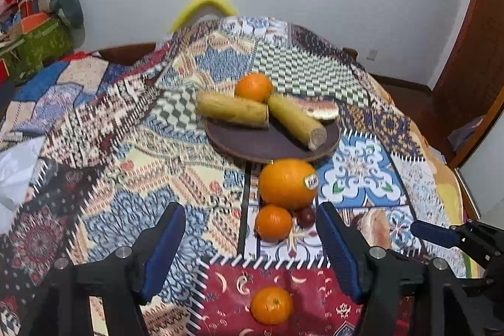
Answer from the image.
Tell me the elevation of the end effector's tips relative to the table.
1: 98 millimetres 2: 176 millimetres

1

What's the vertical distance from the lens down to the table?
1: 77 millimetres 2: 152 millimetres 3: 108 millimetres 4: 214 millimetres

4

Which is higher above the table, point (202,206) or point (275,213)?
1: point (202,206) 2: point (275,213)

2

